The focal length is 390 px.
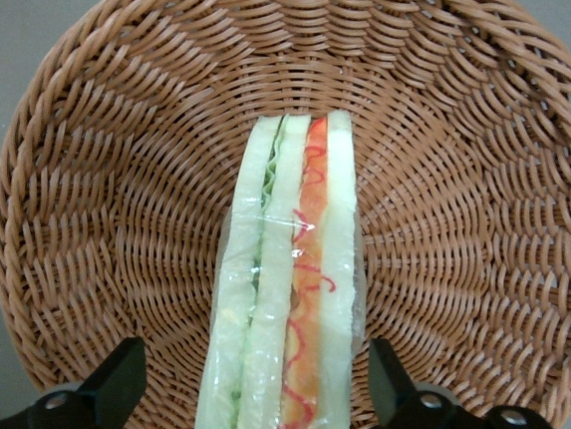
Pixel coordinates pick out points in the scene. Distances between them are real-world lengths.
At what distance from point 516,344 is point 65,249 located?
241mm

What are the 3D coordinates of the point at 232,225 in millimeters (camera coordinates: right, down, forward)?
(-20, 4, 150)

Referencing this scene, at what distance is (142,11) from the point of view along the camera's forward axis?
15.9cm

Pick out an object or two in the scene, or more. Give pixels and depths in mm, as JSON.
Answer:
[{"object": "basket", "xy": [96, 207], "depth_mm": 215}]

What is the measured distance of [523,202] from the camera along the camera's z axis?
0.190 m

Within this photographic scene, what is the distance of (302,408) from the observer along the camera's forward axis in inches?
4.58

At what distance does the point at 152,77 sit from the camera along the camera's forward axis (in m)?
0.188

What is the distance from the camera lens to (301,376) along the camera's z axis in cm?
12.1

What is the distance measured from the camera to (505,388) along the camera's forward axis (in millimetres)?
195

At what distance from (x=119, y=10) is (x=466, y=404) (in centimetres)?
25.5

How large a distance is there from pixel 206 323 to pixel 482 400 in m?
0.158

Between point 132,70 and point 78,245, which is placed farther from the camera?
point 78,245

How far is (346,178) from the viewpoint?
0.159 m

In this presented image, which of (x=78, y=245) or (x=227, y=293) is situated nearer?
(x=227, y=293)

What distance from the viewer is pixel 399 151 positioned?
0.661ft

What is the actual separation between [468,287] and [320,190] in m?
0.119

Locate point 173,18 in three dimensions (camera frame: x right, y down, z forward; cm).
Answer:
(-4.8, -8.5, 16.9)

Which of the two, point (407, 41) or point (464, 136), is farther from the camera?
point (464, 136)
